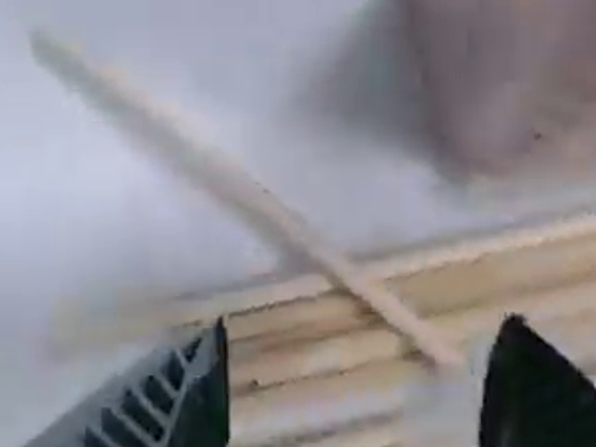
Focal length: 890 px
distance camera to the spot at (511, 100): 17.1 cm
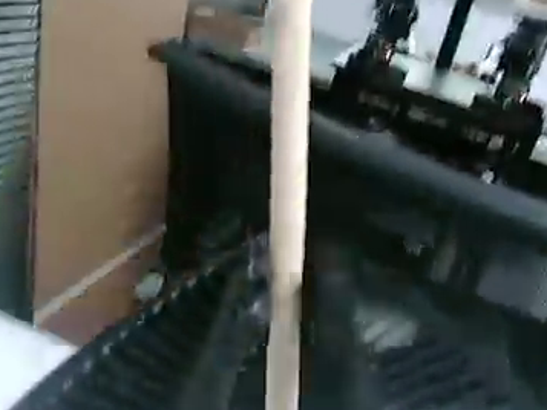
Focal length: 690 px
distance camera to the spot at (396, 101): 117.3 cm
